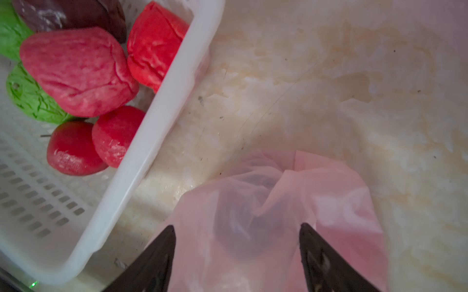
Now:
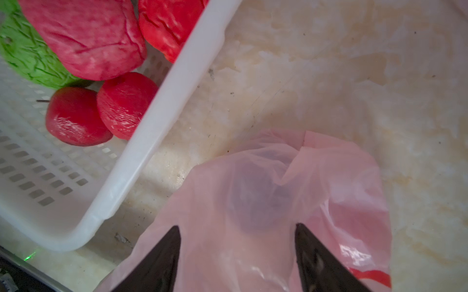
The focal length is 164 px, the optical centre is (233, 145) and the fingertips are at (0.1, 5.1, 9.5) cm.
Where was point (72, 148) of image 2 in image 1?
[72, 178]
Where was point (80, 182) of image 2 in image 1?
[77, 212]
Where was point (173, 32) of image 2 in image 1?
[157, 71]
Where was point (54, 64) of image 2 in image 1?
[55, 104]
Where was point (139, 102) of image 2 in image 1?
[130, 134]
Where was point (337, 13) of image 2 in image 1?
[316, 37]
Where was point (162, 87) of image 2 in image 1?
[144, 121]
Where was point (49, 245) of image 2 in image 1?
[43, 279]
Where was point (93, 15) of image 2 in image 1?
[84, 63]
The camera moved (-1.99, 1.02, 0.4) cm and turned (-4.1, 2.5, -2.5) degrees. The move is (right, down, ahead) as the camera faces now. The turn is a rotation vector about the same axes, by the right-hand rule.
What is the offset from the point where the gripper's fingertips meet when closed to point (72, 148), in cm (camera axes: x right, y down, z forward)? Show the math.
In image 1: (72, 178)
Lens distortion: small
With the camera's turn undone = (72, 178) rotated by (4.1, -2.5, 2.5) degrees = (58, 160)
Parallax in x = 58 − 72 = -14 px
Pixels from centre = 58 − 233 = -175 px
Depth = (focal length × move right − pixels from centre × move ahead) ÷ parallax = (164 × (-1.99) − (-175) × 0.4) ÷ (-14) = (-326.36 − (-70)) ÷ (-14) = -256.36 ÷ (-14) = 18.3 cm
Right of the camera = (x − centre x) × depth ÷ focal length = (72 − 233) × 18.3 ÷ 164 = -18.0 cm
Down from the camera = (y − centre y) × depth ÷ focal length = (148 − 145) × 18.3 ÷ 164 = 0.3 cm
Offset = (right, down, depth) − fingertips = (-18.0, 0.3, 18.3) − (0.1, 5.1, 9.5) = (-18.1, -4.8, 8.8) cm
Between the fingers? no
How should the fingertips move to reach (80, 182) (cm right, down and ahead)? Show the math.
In image 1: (77, 212)
Lens distortion: small
With the camera's turn undone = (77, 212) rotated by (4.1, -2.5, 2.5) degrees = (64, 194)
Parallax in x = 64 − 80 = -16 px
Pixels from centre = 64 − 233 = -169 px
Depth = (focal length × move right − pixels from centre × move ahead) ÷ parallax = (164 × (-1.99) − (-169) × 0.4) ÷ (-16) = (-326.36 − (-67.6)) ÷ (-16) = -258.76 ÷ (-16) = 16.2 cm
Right of the camera ≈ -15.2 cm
Down from the camera ≈ 3.4 cm
Offset = (right, down, depth) − fingertips = (-15.2, 3.4, 16.2) − (0.1, 5.1, 9.5) = (-15.3, -1.7, 6.7) cm
Between the fingers? no
